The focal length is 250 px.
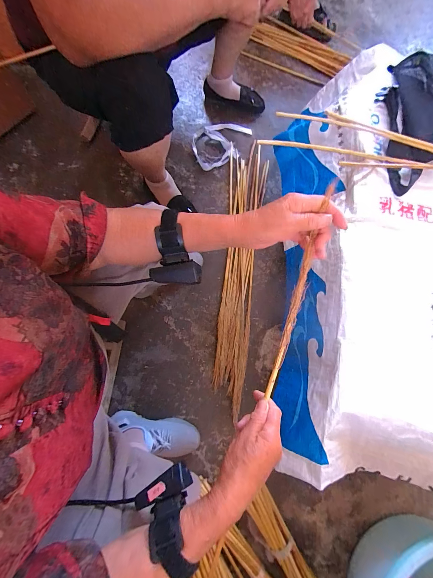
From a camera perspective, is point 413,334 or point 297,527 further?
point 297,527

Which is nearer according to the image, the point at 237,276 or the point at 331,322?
the point at 331,322

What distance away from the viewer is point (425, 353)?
0.48 meters

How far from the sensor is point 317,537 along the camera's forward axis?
0.64m

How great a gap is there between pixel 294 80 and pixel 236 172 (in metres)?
0.48

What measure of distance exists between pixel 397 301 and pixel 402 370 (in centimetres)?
13.1

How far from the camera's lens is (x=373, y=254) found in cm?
52.1

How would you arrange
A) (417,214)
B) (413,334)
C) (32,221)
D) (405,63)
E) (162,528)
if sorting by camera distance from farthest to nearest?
(405,63) → (417,214) → (413,334) → (162,528) → (32,221)

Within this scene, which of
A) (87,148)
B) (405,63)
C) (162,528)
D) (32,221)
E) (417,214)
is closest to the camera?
(32,221)

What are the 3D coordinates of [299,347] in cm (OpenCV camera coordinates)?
(19.5, 13.6, 58.8)

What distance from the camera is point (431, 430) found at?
1.473 feet

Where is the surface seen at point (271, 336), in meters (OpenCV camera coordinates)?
(0.168, 0.145, 0.770)

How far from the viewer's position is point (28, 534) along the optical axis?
0.20 meters

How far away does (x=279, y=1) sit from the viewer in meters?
0.46

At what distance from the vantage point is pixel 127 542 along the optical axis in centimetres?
27.8

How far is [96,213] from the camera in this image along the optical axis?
0.32 metres

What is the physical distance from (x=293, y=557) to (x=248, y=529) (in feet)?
0.40

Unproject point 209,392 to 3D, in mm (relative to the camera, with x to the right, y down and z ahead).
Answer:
(-20, 293, 711)

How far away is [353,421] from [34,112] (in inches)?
48.36

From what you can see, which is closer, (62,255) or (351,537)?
(62,255)

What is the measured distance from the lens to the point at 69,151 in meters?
0.87

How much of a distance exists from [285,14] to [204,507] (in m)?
1.47

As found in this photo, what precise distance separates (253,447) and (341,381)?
0.823ft
